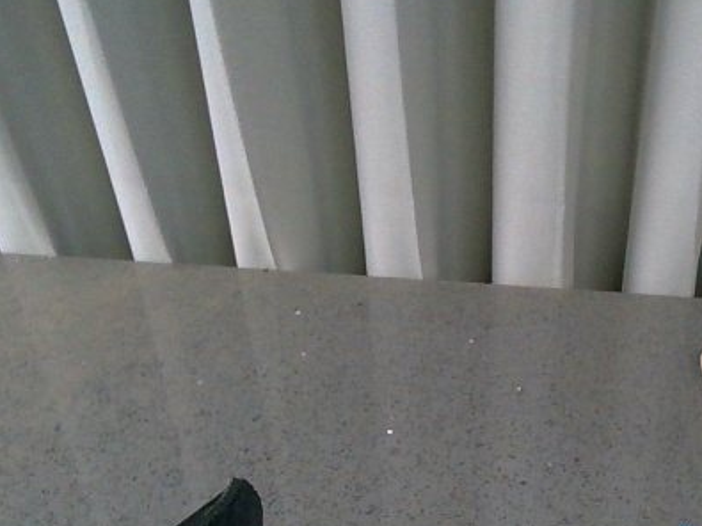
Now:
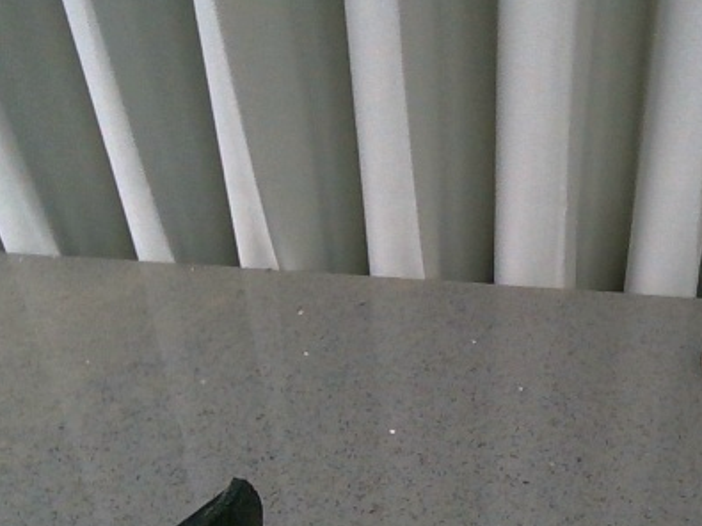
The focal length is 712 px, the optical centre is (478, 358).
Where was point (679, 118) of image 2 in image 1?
[677, 117]
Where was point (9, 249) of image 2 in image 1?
[5, 250]
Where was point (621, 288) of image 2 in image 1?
[618, 288]
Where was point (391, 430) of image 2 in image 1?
[389, 431]
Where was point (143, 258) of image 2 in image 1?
[139, 259]
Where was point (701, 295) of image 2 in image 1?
[698, 295]
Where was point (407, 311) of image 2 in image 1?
[405, 312]
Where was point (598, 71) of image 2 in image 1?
[595, 71]
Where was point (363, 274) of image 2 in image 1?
[360, 274]
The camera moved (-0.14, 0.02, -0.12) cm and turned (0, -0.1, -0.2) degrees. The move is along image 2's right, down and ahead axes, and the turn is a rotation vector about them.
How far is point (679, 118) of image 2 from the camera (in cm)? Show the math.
In image 1: (677, 117)
Lens distortion: small
With the camera's turn undone = (677, 117) rotated by (0, 0.1, 0.2) degrees = (679, 118)
Parallax in x = 679 - 679 = 0 px, too small to triangulate
Estimated depth ≈ 59.4 cm
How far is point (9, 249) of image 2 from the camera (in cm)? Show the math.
In image 1: (5, 250)
Lens distortion: small
With the camera's turn undone = (5, 250) rotated by (0, 0.1, 0.2) degrees = (7, 248)
Parallax in x = 7 - 9 = -2 px, too small to triangulate
Estimated depth ≈ 75.5 cm
